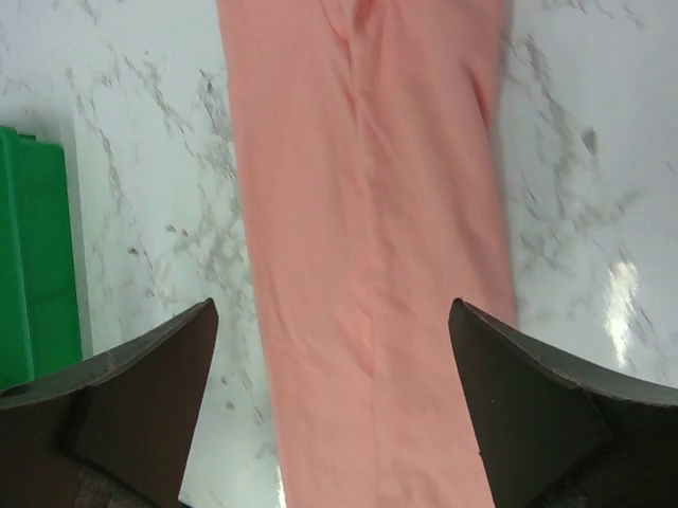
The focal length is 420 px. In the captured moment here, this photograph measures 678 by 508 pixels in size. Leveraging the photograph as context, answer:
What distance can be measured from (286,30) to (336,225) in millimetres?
156

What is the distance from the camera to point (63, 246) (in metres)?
0.478

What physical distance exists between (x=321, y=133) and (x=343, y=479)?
0.945ft

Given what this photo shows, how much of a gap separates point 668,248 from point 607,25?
5.01 inches

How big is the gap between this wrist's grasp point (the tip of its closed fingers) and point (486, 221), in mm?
161

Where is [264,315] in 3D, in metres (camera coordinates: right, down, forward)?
(-0.064, 0.054, 0.367)

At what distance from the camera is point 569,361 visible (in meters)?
0.090

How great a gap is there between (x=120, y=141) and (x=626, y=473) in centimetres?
47.6

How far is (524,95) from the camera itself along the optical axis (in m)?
0.249

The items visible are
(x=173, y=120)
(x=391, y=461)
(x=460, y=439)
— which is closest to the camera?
(x=460, y=439)

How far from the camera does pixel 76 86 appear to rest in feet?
1.466

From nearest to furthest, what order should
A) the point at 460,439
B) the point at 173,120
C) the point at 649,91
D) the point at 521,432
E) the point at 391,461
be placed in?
1. the point at 521,432
2. the point at 649,91
3. the point at 460,439
4. the point at 391,461
5. the point at 173,120

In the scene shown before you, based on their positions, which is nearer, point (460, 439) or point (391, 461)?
point (460, 439)

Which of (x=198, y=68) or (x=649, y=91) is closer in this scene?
(x=649, y=91)

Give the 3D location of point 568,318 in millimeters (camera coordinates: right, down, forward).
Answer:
(143, 39, 254)

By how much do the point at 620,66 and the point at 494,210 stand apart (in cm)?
10.1

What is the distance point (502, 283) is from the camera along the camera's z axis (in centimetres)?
27.0

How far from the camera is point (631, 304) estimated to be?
238 millimetres

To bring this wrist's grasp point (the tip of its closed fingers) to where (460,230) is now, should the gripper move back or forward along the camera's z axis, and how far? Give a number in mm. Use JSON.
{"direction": "forward", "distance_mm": 128}

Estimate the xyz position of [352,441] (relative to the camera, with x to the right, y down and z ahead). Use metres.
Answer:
(0.013, 0.155, 0.342)

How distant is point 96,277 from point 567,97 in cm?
49.0

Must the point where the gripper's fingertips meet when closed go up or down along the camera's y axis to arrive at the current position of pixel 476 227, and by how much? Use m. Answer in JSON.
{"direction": "up", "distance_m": 0.039}

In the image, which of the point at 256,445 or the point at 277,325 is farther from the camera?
the point at 256,445

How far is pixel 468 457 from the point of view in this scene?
29.7 centimetres

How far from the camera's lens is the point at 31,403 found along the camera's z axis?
2.47 inches

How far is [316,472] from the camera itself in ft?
1.199

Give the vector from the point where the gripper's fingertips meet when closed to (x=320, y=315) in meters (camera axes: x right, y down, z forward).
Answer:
(-0.012, 0.029, 0.190)
